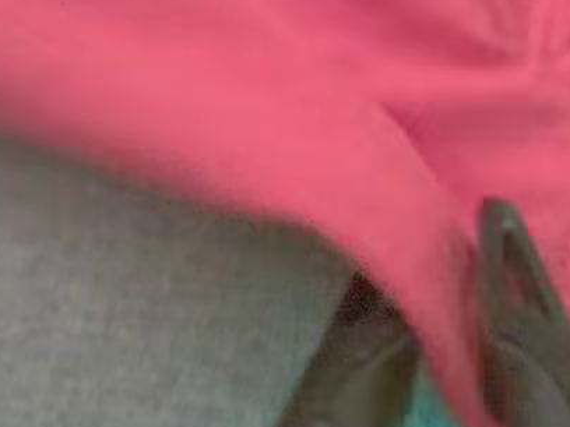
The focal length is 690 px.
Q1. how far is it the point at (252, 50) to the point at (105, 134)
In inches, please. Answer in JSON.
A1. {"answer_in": 1.1}

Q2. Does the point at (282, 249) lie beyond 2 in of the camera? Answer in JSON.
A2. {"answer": true}

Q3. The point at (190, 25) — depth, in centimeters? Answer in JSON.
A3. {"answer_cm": 12.4}

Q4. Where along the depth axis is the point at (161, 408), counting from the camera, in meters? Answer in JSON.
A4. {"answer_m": 0.109}

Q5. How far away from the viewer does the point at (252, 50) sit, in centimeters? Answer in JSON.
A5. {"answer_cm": 12.2}

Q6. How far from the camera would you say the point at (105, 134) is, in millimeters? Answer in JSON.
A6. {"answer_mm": 116}

